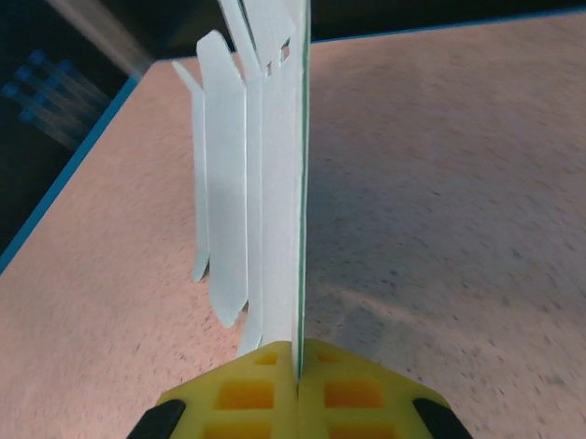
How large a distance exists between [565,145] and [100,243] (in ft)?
1.66

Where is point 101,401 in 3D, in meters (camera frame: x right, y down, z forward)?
(-0.182, 0.173, 0.342)

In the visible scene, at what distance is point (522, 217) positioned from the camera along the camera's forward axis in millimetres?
239

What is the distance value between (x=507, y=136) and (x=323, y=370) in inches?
10.52

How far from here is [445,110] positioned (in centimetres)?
31.1

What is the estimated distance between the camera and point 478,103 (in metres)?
0.30

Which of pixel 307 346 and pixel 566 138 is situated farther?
pixel 566 138

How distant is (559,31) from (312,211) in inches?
9.72

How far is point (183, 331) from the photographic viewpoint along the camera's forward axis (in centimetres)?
33.6

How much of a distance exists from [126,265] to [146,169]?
0.15 meters

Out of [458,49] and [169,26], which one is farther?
[169,26]

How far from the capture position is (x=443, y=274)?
0.25m

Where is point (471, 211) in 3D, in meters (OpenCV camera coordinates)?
(0.126, -0.006, 0.258)

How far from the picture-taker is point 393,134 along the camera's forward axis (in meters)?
0.33

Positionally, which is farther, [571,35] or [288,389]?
[571,35]

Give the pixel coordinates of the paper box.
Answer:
[273, 182]

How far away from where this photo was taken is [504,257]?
0.23 m

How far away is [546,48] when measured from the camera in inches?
11.51
